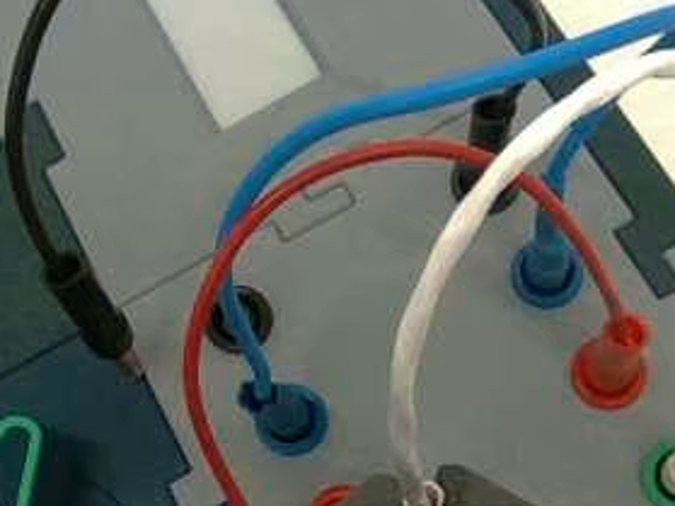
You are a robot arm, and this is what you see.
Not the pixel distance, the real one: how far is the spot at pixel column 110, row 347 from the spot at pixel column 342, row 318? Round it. 5 cm
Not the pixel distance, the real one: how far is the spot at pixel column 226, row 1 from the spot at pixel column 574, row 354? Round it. 11 cm
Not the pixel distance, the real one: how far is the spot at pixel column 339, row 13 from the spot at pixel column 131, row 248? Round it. 7 cm
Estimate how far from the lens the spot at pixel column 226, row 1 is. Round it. 23 cm
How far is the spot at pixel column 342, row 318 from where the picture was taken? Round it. 20 cm
